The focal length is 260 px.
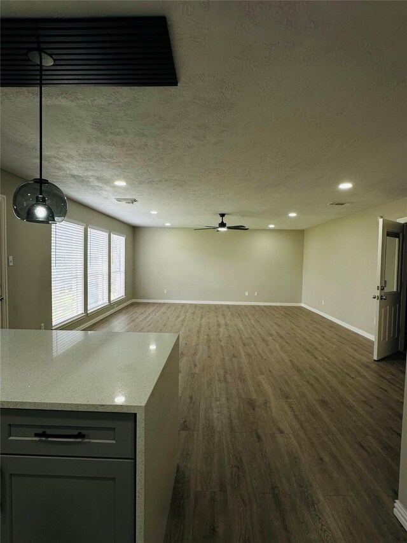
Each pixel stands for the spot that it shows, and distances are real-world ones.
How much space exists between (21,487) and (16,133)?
2655 millimetres

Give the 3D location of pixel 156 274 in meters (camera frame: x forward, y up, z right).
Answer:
(8.91, -0.09, -1.62)

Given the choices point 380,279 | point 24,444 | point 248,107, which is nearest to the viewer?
point 24,444

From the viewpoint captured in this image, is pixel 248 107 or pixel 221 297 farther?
pixel 221 297

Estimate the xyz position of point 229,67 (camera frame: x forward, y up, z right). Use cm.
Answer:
(148, 116, 15)

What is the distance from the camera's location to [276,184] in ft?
12.2

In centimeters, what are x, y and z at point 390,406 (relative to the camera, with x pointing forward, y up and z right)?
(271, -140, 195)

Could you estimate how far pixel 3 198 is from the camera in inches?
129

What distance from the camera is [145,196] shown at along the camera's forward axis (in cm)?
455

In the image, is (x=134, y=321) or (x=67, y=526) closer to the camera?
(x=67, y=526)

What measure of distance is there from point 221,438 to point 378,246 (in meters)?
3.50

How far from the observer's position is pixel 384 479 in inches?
70.8

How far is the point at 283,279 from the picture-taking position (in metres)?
8.95

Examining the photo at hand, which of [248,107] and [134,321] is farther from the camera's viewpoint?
[134,321]

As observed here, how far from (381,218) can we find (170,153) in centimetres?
317

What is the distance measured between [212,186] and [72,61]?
8.48 ft

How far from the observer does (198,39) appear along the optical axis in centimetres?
130

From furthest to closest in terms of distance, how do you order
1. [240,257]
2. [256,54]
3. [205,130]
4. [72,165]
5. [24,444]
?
[240,257]
[72,165]
[205,130]
[256,54]
[24,444]

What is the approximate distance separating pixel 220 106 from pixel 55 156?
6.55 feet

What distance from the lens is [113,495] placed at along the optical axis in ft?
3.29

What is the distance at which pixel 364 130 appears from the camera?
7.04 feet

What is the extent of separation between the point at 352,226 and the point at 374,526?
5.50 metres

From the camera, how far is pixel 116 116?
6.60 feet
